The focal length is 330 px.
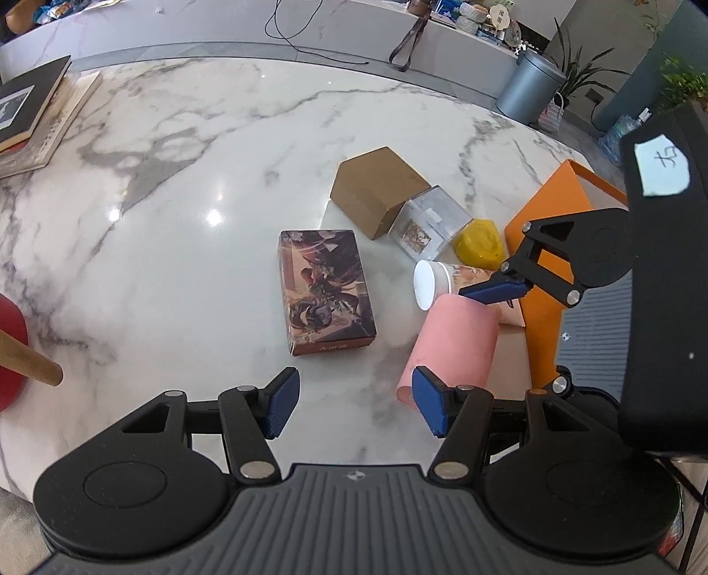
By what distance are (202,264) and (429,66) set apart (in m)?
1.701

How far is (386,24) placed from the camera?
46.09 inches

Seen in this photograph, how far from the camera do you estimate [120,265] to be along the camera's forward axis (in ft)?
0.700

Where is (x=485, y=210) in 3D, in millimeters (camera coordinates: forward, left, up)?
(348, -146, 96)

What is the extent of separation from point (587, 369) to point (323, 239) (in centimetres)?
19.2

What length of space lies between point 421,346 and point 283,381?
4.26 inches

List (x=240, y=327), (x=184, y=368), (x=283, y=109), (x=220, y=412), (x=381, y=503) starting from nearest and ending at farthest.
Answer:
(x=381, y=503) → (x=220, y=412) → (x=184, y=368) → (x=240, y=327) → (x=283, y=109)

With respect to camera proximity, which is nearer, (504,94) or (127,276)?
(127,276)

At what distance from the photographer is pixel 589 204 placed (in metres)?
0.216

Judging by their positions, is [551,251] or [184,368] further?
[184,368]

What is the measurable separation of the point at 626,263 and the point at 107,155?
0.429 metres

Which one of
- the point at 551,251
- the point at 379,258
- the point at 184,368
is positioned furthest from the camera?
the point at 379,258

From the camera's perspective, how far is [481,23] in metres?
1.208

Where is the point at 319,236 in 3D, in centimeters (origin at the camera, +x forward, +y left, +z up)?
(24.2, 2.7, 4.3)

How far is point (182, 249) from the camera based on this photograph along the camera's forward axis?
234 mm

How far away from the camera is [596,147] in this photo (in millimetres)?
1823

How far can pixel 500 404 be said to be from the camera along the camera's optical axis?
9.5 cm

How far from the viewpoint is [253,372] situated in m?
0.210

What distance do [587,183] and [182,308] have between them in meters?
0.378

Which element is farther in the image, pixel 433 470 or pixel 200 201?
pixel 200 201

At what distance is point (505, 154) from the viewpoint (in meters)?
0.430

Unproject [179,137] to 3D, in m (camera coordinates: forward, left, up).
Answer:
(0.287, 0.188, 0.167)

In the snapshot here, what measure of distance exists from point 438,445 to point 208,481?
0.661 ft
